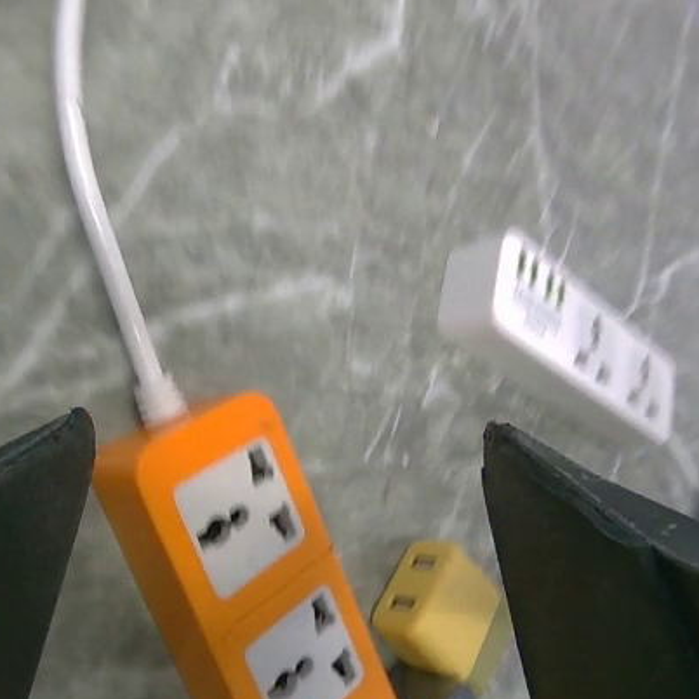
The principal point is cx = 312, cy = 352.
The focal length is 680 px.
**Question:** Report the 3D vector pointing from the gripper's fingertips to the small yellow plug. Axes: x right, y up, z backward. Units: m.
**Answer:** (0.052, -0.073, -0.097)

